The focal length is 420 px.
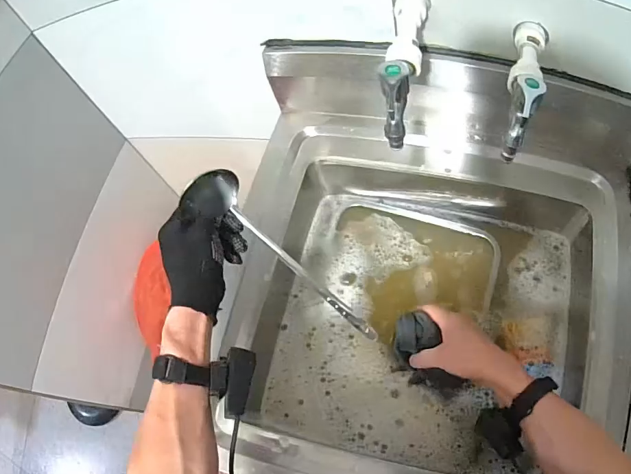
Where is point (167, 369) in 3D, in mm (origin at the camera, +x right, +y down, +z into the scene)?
(-144, 123, 374)

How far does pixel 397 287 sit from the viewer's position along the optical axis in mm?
657

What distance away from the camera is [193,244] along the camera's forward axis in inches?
17.15

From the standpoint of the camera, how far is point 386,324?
633 millimetres

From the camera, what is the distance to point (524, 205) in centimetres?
65.9

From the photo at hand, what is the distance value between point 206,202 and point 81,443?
6.088ft

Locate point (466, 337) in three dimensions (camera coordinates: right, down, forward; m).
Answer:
(0.193, 0.124, 0.505)

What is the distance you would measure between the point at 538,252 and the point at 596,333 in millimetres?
202

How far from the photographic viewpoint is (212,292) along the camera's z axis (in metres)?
0.432

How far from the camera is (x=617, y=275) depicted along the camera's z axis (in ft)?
1.567

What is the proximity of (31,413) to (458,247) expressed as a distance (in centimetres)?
222.6

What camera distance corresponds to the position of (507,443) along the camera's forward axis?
414 millimetres

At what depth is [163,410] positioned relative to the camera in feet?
1.151

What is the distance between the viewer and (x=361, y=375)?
0.611 m

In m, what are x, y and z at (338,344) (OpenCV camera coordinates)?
(0.035, 0.165, 0.639)
